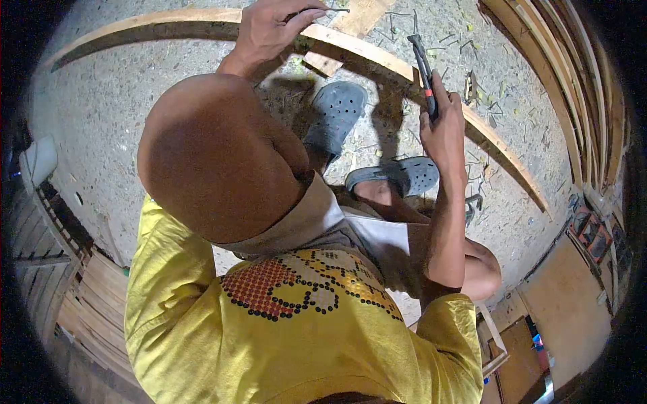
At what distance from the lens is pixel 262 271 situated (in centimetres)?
22.5

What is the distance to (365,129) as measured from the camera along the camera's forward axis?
0.539 metres

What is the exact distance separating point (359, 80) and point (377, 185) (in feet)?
0.933

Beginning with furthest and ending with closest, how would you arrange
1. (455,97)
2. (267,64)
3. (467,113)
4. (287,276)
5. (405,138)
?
(405,138)
(267,64)
(467,113)
(455,97)
(287,276)

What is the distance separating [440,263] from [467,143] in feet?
1.597

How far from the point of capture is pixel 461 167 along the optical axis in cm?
26.8

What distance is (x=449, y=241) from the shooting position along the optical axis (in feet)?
0.967

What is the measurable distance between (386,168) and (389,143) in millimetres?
75

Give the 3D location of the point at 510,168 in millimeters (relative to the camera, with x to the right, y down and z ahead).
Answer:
(832, -133, 630)

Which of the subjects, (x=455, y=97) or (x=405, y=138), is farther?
(x=405, y=138)

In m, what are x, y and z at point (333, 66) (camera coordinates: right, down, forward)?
(0.022, -0.282, 0.375)

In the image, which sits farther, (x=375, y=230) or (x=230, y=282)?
(x=375, y=230)

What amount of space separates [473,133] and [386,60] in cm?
49.1

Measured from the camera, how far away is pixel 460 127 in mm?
253

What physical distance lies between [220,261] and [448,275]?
830 millimetres

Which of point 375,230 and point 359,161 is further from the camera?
point 359,161

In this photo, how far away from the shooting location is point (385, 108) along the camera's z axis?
0.511 metres

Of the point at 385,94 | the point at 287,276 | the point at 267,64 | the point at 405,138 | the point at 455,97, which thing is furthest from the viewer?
the point at 405,138

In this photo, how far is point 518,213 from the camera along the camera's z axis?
0.788 m

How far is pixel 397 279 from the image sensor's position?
16.21 inches

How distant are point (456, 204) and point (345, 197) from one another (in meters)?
0.403

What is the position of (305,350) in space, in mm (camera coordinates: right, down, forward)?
(-17, 145, 157)

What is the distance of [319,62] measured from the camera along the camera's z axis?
0.366 m
